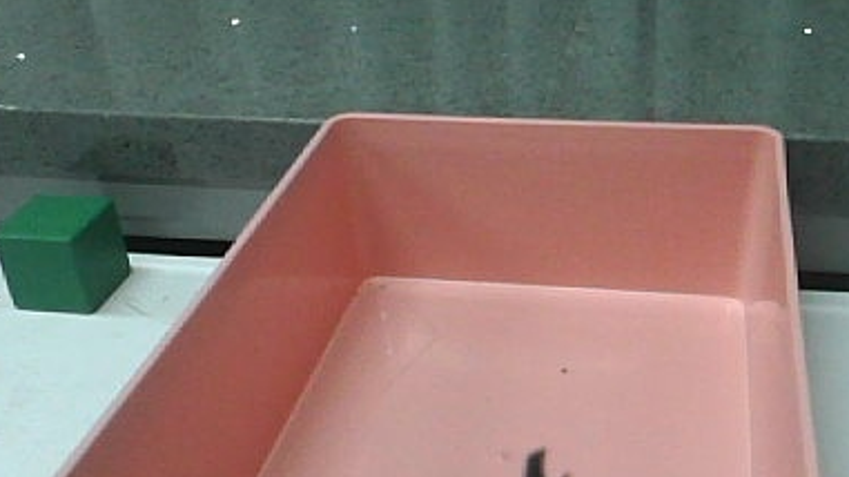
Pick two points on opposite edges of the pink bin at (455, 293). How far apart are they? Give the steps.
Physical span ≈ 23.9 cm
Edge pixels: (95, 431), (808, 419)
Span in the image = √((808 − 95)² + (431 − 419)²) = 713 px
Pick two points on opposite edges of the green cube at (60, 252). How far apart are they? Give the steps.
Physical span ≈ 6.5 cm
Edge pixels: (58, 310), (63, 196)
Span in the image = √((63 − 58)² + (310 − 196)²) = 114 px
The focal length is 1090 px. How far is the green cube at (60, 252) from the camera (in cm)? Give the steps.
Distance from the camera = focal length × physical span / span in the image = 1090 × 6.5 / 114 = 62.1 cm
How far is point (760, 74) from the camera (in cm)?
64.7
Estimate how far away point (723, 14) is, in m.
0.740
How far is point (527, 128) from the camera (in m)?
0.567
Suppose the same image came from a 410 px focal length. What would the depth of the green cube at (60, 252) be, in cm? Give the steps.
Distance from the camera = focal length × physical span / span in the image = 410 × 6.5 / 114 = 23.4 cm
